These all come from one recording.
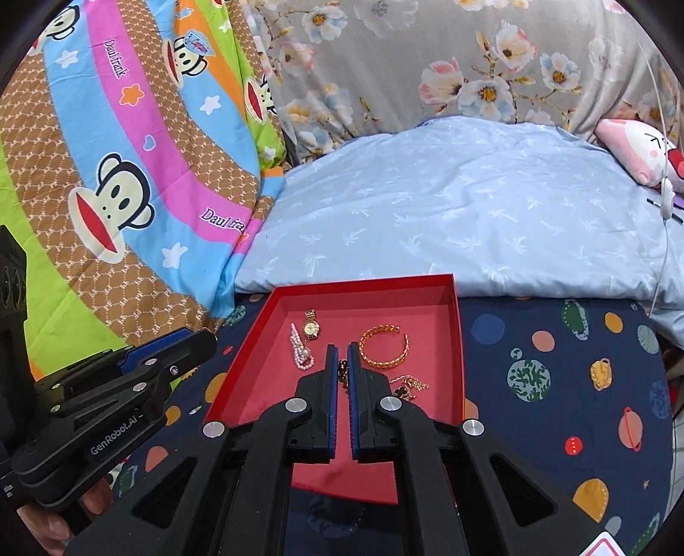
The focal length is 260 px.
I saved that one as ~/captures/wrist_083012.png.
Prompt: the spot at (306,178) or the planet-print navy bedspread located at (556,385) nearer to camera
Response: the planet-print navy bedspread located at (556,385)

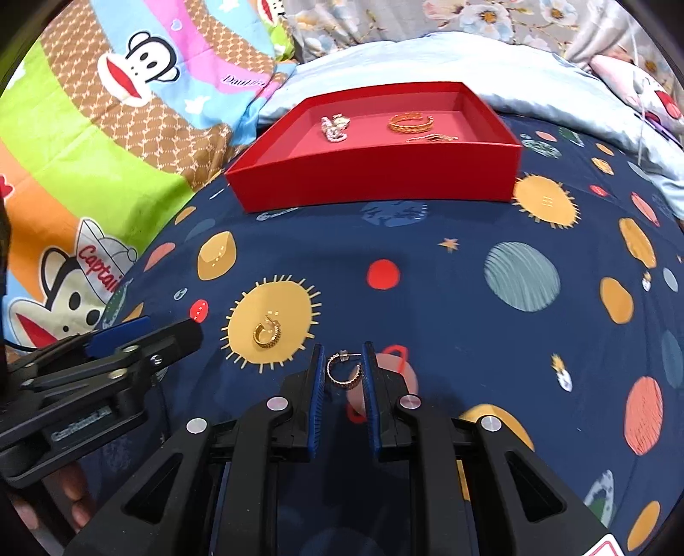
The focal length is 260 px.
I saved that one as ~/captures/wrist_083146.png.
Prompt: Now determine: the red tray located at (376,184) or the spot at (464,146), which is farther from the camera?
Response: the red tray located at (376,184)

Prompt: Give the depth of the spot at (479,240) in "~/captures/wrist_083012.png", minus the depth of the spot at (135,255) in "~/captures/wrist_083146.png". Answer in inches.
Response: 2.6 in

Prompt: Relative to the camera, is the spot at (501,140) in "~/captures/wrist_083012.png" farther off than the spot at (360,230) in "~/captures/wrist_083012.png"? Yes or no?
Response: yes

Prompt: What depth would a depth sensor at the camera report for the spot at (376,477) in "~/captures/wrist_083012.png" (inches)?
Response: roughly 7.3 in

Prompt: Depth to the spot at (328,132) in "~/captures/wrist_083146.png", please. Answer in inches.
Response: roughly 11.8 in

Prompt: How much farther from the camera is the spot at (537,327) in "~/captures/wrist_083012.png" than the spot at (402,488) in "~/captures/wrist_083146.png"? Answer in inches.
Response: 6.1 in

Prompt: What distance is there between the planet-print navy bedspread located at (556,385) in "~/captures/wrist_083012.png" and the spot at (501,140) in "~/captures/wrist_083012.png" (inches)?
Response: roughly 30.8 in

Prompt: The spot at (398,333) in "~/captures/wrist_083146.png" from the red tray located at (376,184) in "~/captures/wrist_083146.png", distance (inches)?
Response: roughly 4.5 in

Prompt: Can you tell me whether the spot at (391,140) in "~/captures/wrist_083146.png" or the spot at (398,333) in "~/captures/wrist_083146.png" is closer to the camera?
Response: the spot at (398,333) in "~/captures/wrist_083146.png"

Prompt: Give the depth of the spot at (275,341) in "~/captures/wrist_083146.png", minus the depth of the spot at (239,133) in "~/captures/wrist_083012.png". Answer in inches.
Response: -18.1 in

